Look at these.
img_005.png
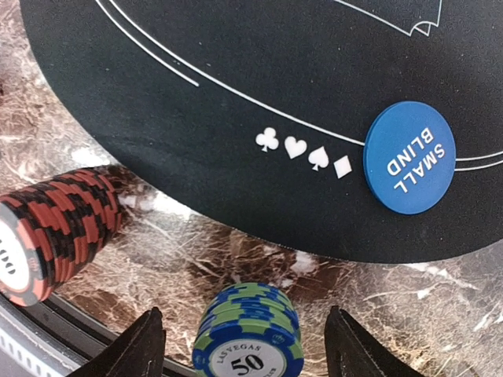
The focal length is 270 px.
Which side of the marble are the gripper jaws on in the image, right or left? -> left
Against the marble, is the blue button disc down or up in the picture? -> up
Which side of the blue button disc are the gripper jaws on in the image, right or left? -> left
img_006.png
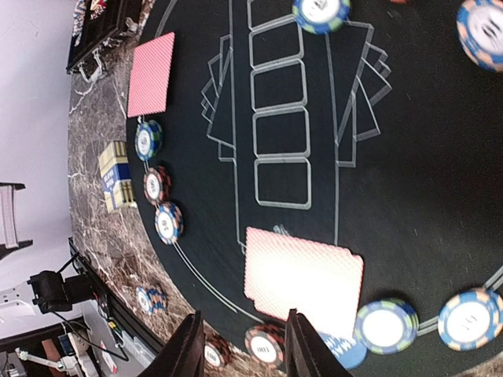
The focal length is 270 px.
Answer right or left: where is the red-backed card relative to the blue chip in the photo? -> left
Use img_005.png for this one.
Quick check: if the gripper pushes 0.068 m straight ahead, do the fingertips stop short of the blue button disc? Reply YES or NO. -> NO.
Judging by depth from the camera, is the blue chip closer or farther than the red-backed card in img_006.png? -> closer
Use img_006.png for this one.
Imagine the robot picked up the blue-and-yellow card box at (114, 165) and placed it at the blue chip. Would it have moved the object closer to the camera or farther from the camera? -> closer
